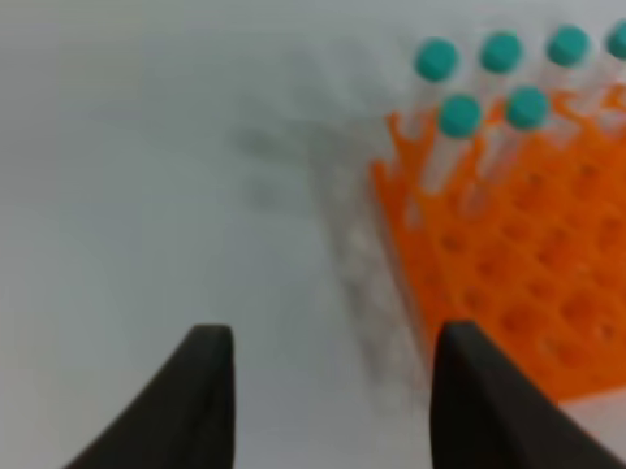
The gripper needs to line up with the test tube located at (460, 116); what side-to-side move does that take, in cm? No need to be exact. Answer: right 7
